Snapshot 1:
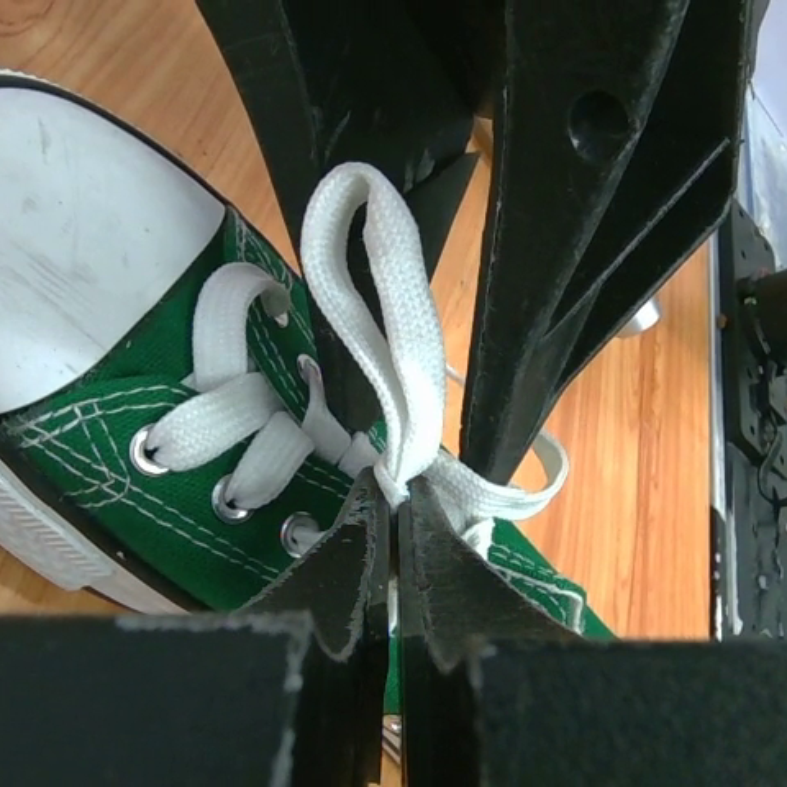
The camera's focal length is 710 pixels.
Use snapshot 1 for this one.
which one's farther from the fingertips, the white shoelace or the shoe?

shoe

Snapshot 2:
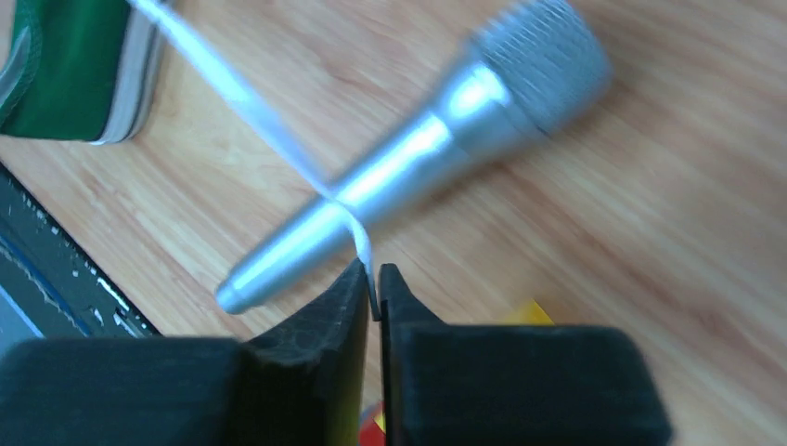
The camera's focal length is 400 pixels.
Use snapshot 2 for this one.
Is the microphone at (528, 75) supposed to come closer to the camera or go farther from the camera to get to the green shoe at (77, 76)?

farther

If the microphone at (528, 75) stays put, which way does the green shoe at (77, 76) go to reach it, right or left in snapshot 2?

right

